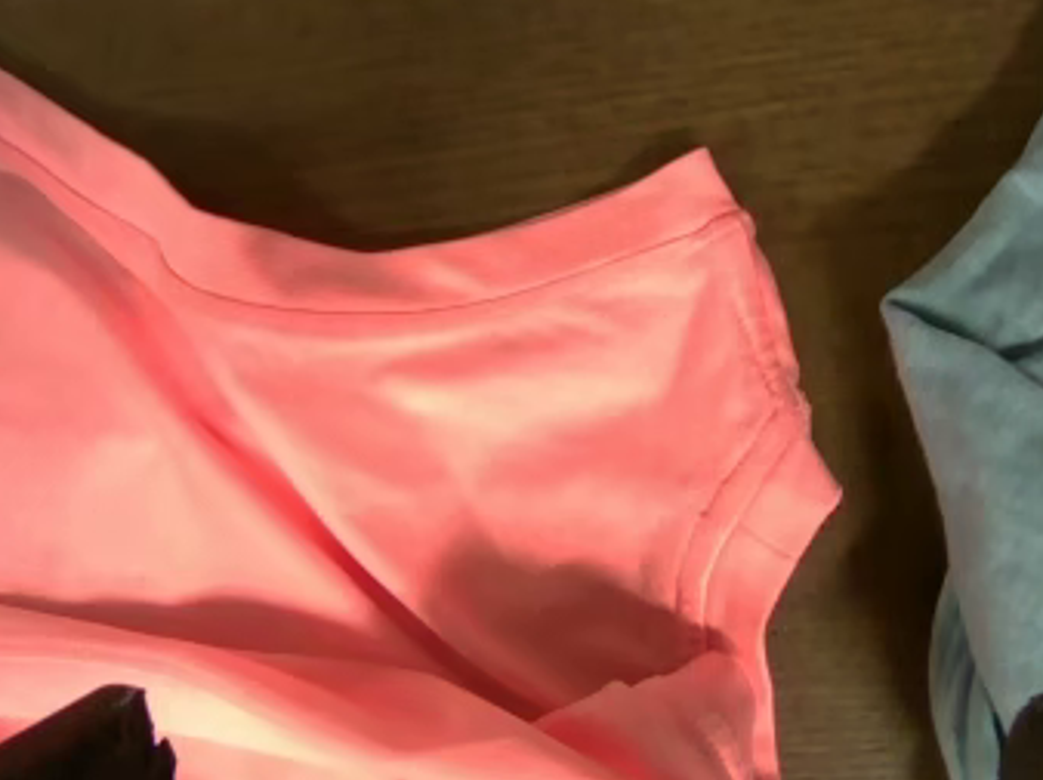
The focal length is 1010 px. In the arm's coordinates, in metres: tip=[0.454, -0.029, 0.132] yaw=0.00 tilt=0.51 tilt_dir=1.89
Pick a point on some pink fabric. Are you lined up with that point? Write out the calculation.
Pink fabric: at (57, 439)
Going straight down, the gripper lands at: (685, 562)
Gap right in the image ≈ -0.163 m
Gap up in the image ≈ 0.026 m
Image right, in the arm's axes = (cos(yaw), sin(yaw)) = (cos(0.00), sin(0.00)) = (1.000, 0.000)
Image up, in the arm's axes = (-sin(yaw), cos(yaw)) = (0.000, 1.000)
Move = gap right * image right + gap up * image up = -0.163 * (1.000, 0.000) + 0.026 * (0.000, 1.000) = (-0.163, 0.026) m
New position = tip + move = (0.454, -0.029) + (-0.163, 0.026) = (0.291, -0.003) m
Length of the move = sqrt((-0.163)^2 + 0.026^2) = 0.165 m
Lined up (within 0.02 m)? 0.165 >= 0.02, so no
